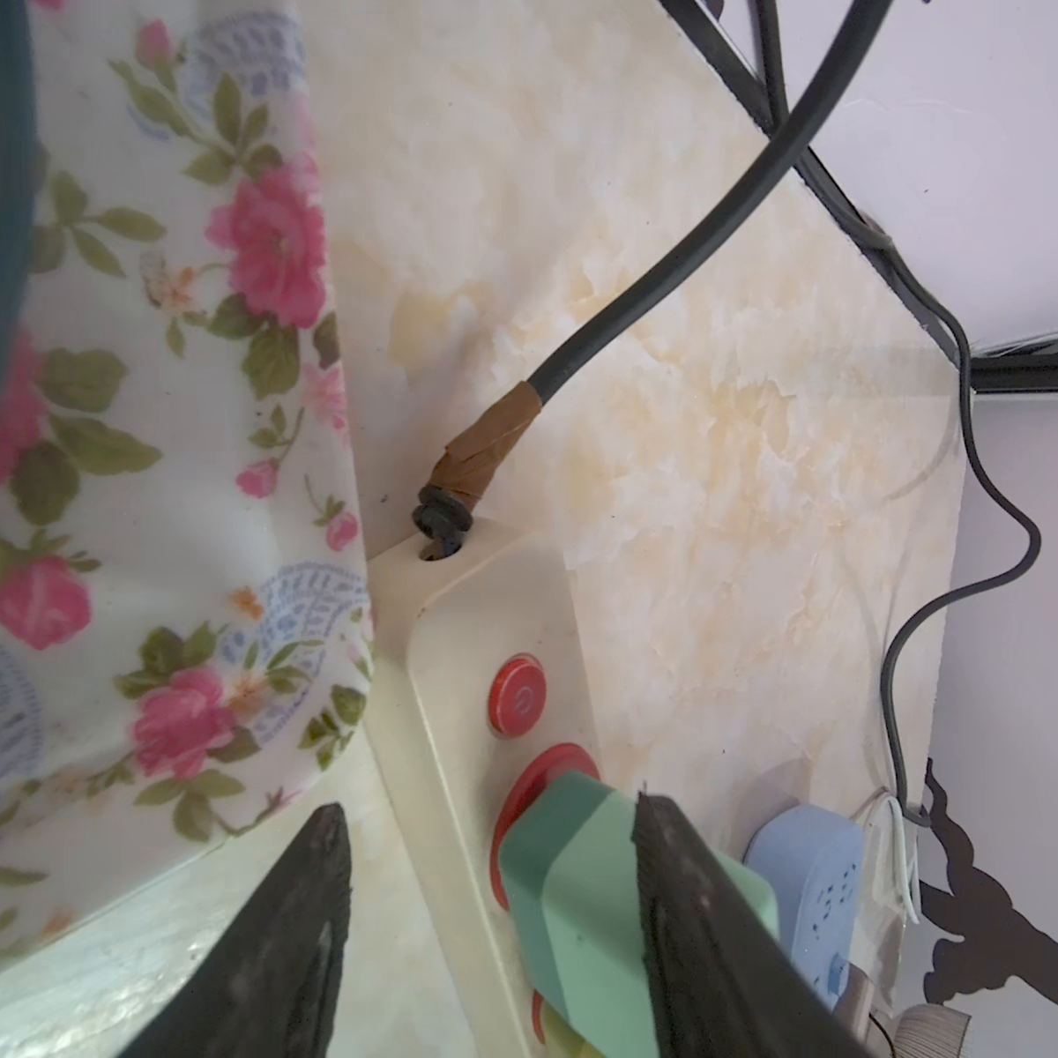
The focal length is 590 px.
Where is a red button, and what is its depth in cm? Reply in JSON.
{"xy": [517, 689], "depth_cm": 12.6}
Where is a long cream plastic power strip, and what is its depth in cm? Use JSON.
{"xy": [475, 607], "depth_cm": 11.9}
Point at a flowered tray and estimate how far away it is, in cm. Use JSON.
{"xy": [105, 689], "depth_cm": 9.8}
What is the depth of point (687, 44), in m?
0.20
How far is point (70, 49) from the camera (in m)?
0.09
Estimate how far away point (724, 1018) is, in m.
0.06
